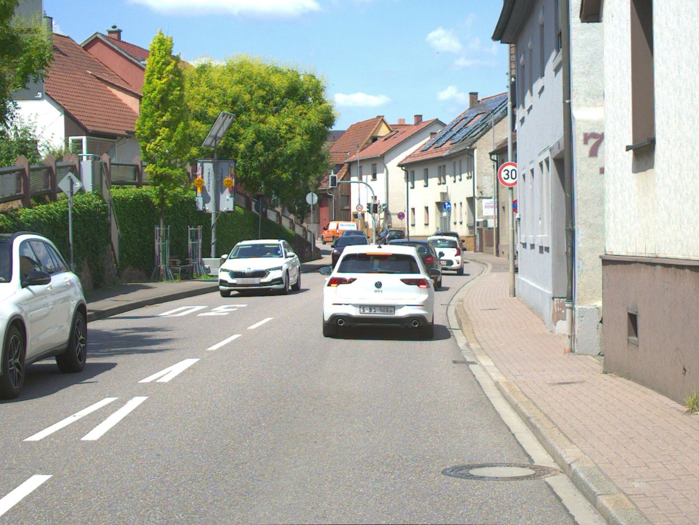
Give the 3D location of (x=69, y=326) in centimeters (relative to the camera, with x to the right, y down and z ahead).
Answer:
(-305, 69, 1637)

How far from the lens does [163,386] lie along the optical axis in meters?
15.6

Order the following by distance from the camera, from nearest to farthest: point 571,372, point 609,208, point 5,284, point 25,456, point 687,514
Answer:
point 687,514, point 25,456, point 5,284, point 571,372, point 609,208

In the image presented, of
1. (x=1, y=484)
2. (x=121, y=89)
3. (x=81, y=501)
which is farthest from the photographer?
(x=121, y=89)

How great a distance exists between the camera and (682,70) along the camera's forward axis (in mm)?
12816

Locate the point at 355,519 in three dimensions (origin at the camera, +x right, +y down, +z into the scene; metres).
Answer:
(0.03, 1.40, 8.22)

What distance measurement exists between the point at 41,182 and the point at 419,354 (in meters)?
14.2

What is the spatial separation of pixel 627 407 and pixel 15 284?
21.3 feet

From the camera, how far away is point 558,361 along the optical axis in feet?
62.6

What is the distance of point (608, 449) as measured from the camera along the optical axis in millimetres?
10528

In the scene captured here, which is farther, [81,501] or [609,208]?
[609,208]

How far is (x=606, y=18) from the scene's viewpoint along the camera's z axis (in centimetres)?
1668

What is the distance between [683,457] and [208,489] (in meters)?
3.12

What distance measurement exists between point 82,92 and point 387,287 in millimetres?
45490

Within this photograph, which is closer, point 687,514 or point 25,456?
point 687,514

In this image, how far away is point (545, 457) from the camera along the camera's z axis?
10919 mm

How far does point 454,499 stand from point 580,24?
12.1m

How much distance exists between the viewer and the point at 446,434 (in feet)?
40.3

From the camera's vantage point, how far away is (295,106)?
6274 cm

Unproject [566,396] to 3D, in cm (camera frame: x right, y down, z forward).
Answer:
(208, 127, 1433)

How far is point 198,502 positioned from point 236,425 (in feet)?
11.9

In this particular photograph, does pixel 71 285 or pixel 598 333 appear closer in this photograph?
pixel 71 285

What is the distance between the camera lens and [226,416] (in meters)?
13.1
